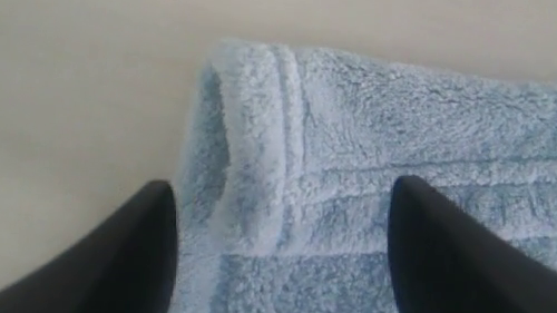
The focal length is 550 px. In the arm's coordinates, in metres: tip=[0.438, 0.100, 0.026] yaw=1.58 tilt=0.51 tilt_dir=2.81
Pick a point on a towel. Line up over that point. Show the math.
Towel: at (303, 134)
Spot straight below the gripper: (267, 226)
Error right in the image ≈ 0.010 m
Error up in the image ≈ 0.025 m
Image right, in the arm's axes = (cos(yaw), sin(yaw)) = (cos(1.58), sin(1.58)) = (-0.009, 1.000)
Image up, in the arm's axes = (-sin(yaw), cos(yaw)) = (-1.000, -0.009)
Move = error right × image right + error up × image up = 0.010 × (-0.009, 1.000) + 0.025 × (-1.000, -0.009) = (-0.025, 0.010) m
Goal = tip + move = (0.438, 0.100) + (-0.025, 0.010) = (0.413, 0.110) m
Length of the move = √((-0.025)² + 0.010²) = 0.027 m
Lined up already (within 0.02 m)? 0.027 ≥ 0.02, so no
